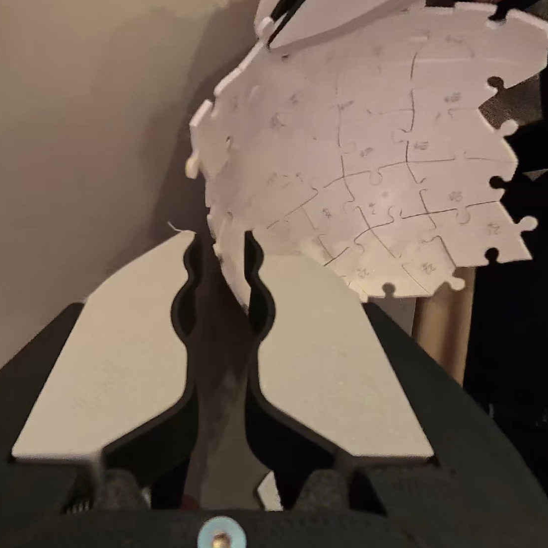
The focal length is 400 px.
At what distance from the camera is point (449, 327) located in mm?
265

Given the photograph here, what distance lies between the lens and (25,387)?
2.69 inches

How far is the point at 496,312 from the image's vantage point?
0.834 ft

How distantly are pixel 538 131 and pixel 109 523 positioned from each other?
0.295 meters

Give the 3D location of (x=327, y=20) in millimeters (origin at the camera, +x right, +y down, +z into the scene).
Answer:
(13, -70, 111)

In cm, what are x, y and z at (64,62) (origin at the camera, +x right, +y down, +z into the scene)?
(-7.5, -7.5, 13.1)

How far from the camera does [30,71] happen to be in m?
0.125

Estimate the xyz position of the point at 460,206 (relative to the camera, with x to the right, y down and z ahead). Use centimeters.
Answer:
(7.2, -2.8, 17.1)

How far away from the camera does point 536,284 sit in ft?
0.800

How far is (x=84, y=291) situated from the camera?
0.454 ft

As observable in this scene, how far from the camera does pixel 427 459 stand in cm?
6.6

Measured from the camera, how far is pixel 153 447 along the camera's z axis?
67 mm

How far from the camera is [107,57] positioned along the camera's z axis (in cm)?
13.9
